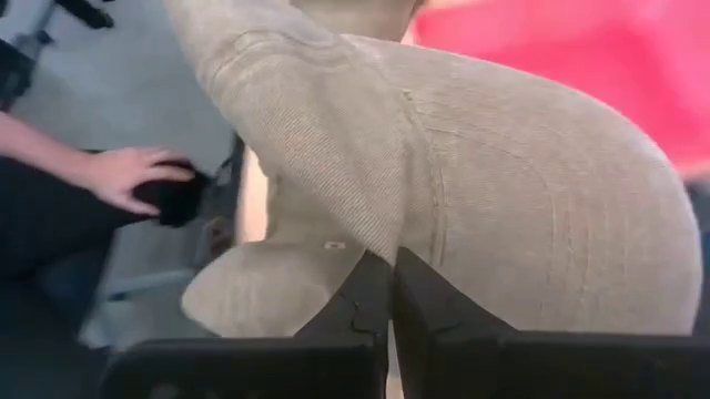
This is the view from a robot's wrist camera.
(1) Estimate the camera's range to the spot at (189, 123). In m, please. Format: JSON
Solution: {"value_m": 1.544}
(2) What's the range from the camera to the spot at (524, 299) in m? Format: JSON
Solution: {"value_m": 0.131}
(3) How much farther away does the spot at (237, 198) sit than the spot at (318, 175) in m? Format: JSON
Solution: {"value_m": 0.283}
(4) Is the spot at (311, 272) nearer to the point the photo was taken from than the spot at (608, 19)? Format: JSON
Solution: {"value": true}
